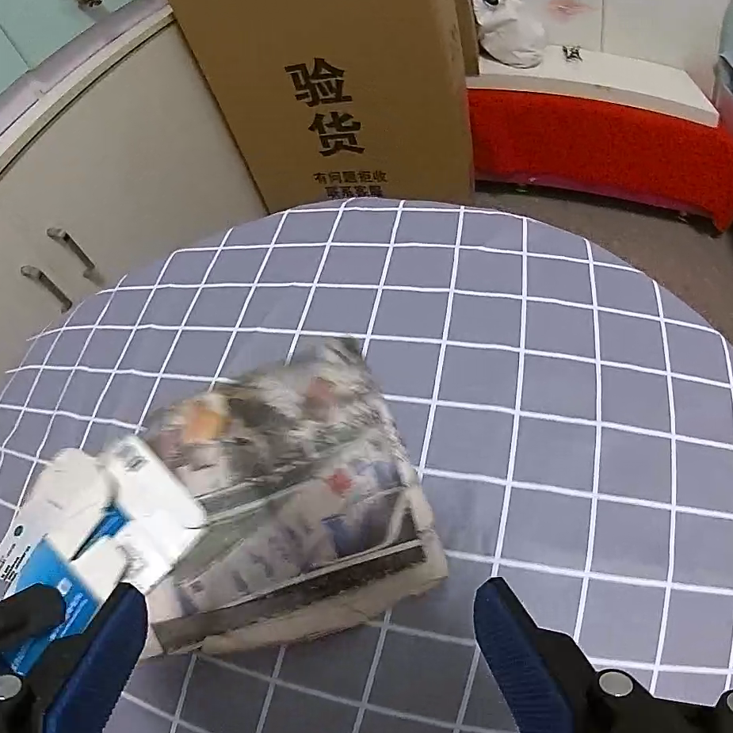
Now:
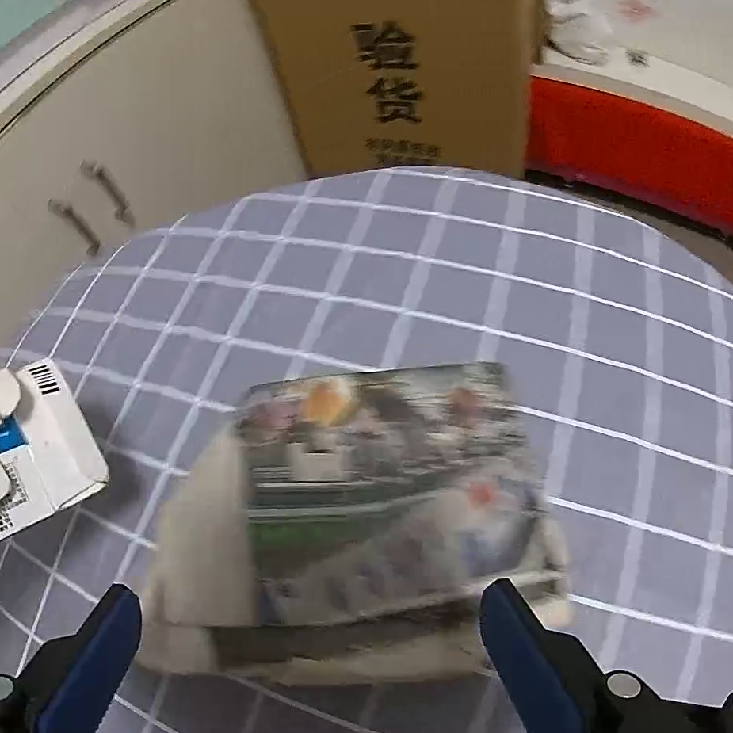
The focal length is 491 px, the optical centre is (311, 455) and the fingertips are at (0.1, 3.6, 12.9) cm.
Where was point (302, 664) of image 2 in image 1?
[215, 639]
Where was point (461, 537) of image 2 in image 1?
[328, 521]
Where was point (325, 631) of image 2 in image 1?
[230, 612]
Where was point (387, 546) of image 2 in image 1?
[271, 536]
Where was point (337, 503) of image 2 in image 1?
[225, 507]
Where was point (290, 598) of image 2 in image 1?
[202, 592]
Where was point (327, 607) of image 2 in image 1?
[231, 593]
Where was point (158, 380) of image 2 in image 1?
[106, 416]
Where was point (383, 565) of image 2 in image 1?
[271, 553]
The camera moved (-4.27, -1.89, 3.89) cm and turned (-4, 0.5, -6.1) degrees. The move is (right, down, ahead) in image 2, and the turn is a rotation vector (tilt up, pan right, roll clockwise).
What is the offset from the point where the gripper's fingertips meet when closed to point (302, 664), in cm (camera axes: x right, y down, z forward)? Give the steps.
Same point in image 1: (215, 639)
Lens distortion: small
With the camera's turn undone = (215, 639) rotated by (4, -0.5, 6.1) degrees = (196, 590)
Shift in x = 196 - 302 = -106 px
Pixels from centre = 196 - 311 = -115 px
Depth = (focal length × move right - pixels from centre × move ahead) / shift = (491 × (-4.27) - (-115) × 3.89) / (-106) = (-2096.57 - (-447.35)) / (-106) = -1649.22 / (-106) = 15.6 cm
Right of the camera ≈ -0.3 cm
Down from the camera ≈ 7.1 cm
From the fingertips = (right, down, depth) - fingertips = (-0.3, 7.1, 15.6) - (0.1, 3.6, 12.9) = (-0.4, 3.5, 2.7) cm
Between the fingers? no
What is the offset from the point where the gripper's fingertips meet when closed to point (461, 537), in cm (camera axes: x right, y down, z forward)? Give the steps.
Same point in image 1: (328, 521)
Lens distortion: small
With the camera's turn undone = (328, 521) rotated by (4, -0.5, 6.1) degrees = (318, 488)
Shift in x = 318 - 461 = -143 px
Pixels from centre = 318 - 311 = 7 px
Depth = (focal length × move right - pixels from centre × move ahead) / shift = (491 × (-4.27) - 7 × 3.89) / (-143) = (-2096.57 - 27.23) / (-143) = -2123.8 / (-143) = 14.9 cm
Right of the camera ≈ 4.7 cm
Down from the camera ≈ 2.6 cm
From the fingertips = (right, down, depth) - fingertips = (4.7, 2.6, 14.9) - (0.1, 3.6, 12.9) = (4.6, -1.0, 2.0) cm
Between the fingers? no
